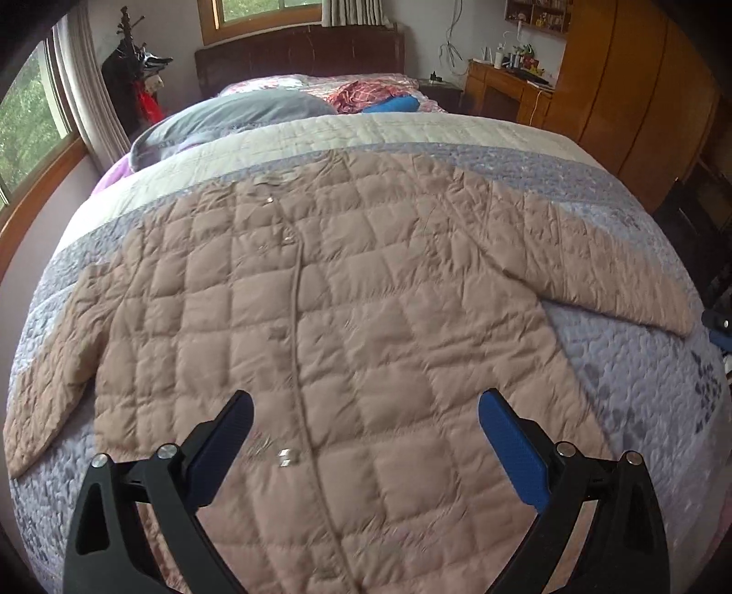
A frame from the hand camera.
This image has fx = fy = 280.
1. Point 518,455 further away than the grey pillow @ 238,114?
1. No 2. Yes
1
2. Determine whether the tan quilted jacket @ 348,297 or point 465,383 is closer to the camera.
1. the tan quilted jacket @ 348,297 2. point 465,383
2
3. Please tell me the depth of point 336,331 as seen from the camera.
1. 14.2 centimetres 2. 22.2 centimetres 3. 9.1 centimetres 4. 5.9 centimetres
2
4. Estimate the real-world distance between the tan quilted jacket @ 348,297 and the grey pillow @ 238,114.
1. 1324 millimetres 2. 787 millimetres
2
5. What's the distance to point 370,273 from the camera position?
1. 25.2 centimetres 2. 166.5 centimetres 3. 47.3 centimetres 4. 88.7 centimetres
1
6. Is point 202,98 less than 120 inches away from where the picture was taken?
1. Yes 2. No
1
